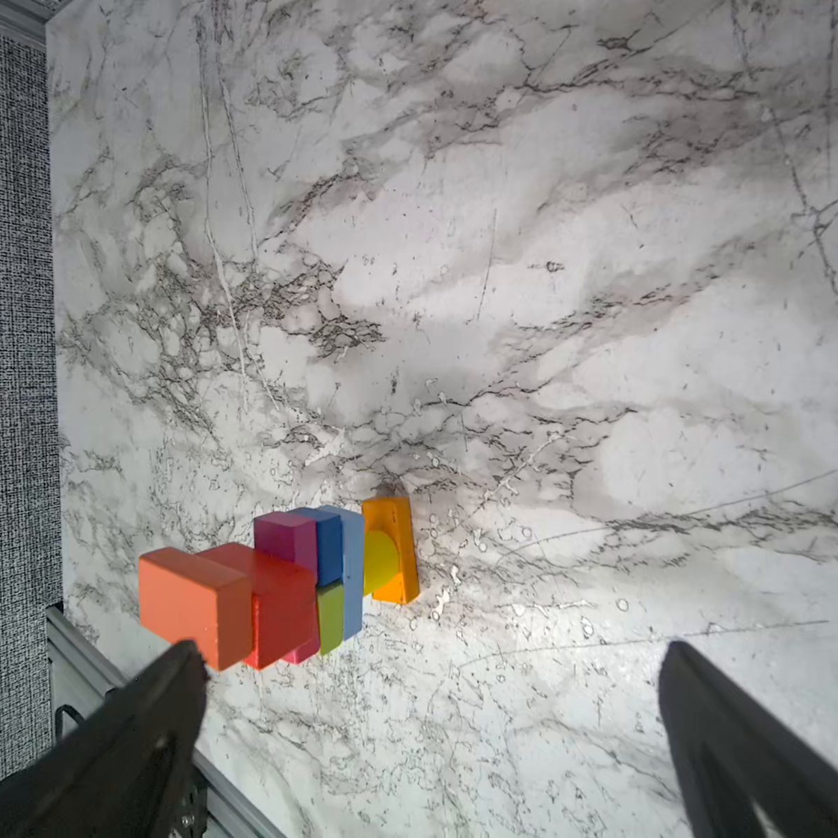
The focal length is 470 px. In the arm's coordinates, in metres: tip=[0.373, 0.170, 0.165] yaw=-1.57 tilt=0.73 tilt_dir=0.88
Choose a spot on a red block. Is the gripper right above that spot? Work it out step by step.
Red block: at (283, 583)
Spot straight below the gripper: (611, 508)
Gap right in the picture ~ -0.107 m
Gap up in the picture ~ -0.022 m
Picture right, in the arm's axes = (cos(yaw), sin(yaw)) = (cos(-1.57), sin(-1.57)) = (0.001, -1.000)
Picture up, in the arm's axes = (-sin(yaw), cos(yaw)) = (1.000, 0.001)
Move = gap right * picture right + gap up * picture up = -0.107 * (0.001, -1.000) + (-0.022) * (1.000, 0.001) = (-0.022, 0.107) m
Goal = tip + move = (0.373, 0.170) + (-0.022, 0.107) = (0.351, 0.277) m
Distance to move = sqrt((-0.022)**2 + 0.107**2) = 0.109 m
Lined up (within 0.02 m)? 0.109 >= 0.02, so no
